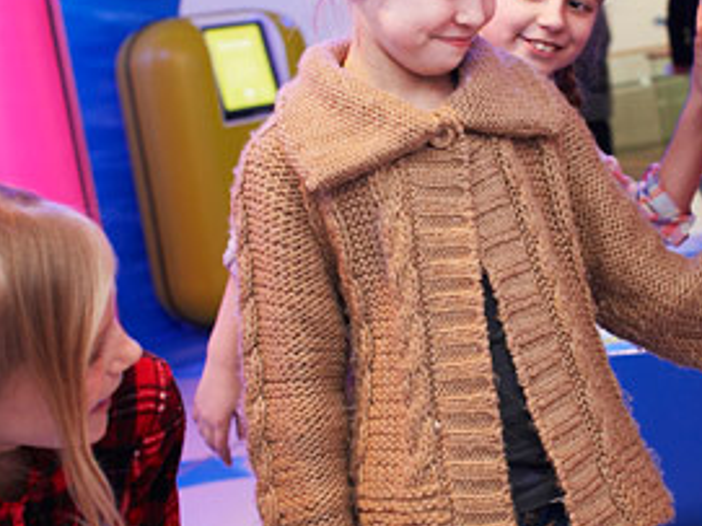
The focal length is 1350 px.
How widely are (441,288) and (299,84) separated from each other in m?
0.26

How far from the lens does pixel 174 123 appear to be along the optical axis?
5.22 meters

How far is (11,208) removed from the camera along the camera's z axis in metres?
1.27

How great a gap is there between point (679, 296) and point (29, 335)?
0.60 meters

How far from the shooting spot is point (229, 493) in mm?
3598

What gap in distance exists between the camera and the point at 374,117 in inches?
48.7

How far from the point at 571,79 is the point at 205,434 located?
68cm

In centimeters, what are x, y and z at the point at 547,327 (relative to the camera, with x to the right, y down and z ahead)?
(18, 6, 125)

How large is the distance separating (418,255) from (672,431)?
4.91 ft

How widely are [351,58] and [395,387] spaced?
327 millimetres

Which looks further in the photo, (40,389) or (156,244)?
(156,244)

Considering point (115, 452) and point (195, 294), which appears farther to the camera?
point (195, 294)

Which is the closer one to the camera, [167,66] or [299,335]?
[299,335]

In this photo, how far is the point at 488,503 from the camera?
4.01 feet

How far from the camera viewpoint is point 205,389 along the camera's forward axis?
1.45 meters

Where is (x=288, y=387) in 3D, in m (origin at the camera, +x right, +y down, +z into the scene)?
(-0.06, 0.12, 1.27)

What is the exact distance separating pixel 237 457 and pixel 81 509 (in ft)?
9.37

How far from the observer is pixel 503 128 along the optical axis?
1.25 meters

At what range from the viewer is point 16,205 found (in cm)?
128

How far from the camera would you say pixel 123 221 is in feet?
18.1

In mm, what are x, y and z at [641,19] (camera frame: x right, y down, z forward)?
(1884, -1585, 8657)
